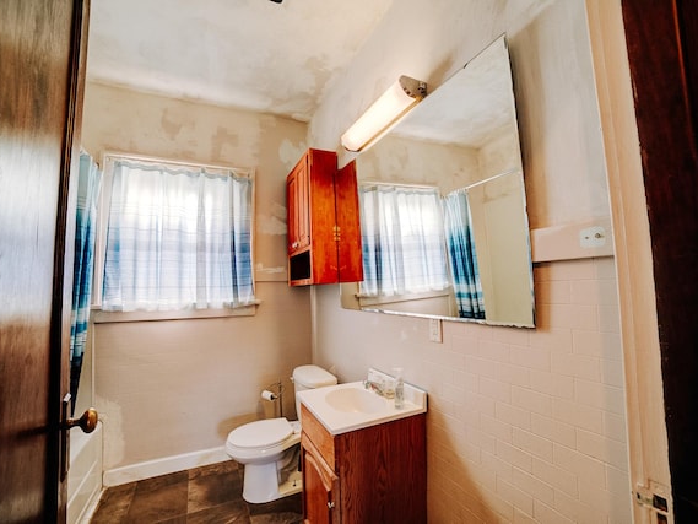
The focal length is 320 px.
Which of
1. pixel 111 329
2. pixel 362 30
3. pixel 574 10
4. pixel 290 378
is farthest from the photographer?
pixel 290 378

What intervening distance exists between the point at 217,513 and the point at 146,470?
2.53 ft

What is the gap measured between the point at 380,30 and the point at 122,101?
6.56ft

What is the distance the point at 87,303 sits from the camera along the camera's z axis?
82.7 inches

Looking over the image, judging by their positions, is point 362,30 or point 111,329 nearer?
point 362,30

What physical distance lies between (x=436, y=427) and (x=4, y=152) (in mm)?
1572

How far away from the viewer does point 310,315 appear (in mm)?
2886

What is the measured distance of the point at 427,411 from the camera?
1.45m

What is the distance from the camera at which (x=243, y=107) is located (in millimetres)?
2733

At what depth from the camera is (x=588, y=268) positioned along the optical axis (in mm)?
867

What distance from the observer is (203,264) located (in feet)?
8.31

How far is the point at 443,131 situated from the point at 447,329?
0.86 m

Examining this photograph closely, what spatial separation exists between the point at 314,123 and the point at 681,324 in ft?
9.34

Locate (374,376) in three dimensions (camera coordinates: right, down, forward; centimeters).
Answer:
(15, 64, 179)

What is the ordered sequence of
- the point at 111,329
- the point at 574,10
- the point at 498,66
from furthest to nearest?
the point at 111,329 → the point at 498,66 → the point at 574,10

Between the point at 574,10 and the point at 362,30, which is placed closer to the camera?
the point at 574,10

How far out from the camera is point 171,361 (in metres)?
2.45

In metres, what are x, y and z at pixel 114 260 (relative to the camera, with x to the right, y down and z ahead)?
(-1.67, -0.01, 2.30)

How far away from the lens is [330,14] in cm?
182

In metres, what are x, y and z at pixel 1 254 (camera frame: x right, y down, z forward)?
(-0.52, -0.01, 0.49)

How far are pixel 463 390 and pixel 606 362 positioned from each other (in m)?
0.56

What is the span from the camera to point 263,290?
2754mm

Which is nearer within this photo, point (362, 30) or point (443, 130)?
point (443, 130)
